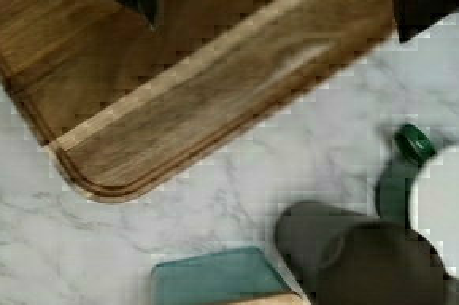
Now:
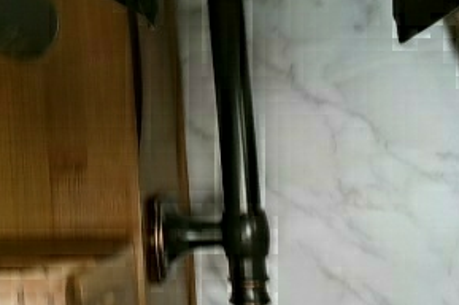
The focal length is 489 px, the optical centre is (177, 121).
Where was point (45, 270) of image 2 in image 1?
out of view
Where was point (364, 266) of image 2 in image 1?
[4, 285]
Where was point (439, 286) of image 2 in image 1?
[54, 284]
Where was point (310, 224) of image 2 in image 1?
out of view
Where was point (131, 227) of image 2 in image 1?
out of view
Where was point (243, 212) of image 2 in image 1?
out of view
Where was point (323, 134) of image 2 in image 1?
out of view
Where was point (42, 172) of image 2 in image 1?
out of view
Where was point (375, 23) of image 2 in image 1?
out of view
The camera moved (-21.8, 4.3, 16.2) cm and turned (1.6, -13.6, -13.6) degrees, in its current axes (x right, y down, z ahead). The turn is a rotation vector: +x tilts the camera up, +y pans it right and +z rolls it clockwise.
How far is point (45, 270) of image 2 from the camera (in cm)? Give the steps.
In image 1: out of view, so can't triangulate
Estimated depth ≈ 20.8 cm
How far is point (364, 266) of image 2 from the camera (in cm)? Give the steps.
In image 1: (4, 285)
Lens distortion: small
Corrected for the turn = (4, 285) rotated by (-1.6, 13.6, 13.6) degrees = (92, 260)
Shift in x = 92 - 364 = -272 px
Pixels from centre = 92 - 177 = -85 px
Depth = (focal length · move right - pixels from centre · move ahead) / shift = (489 · (-21.8) - (-85) · 16.2) / (-272) = (-10660.2 - (-1377)) / (-272) = -9283.2 / (-272) = 34.1 cm
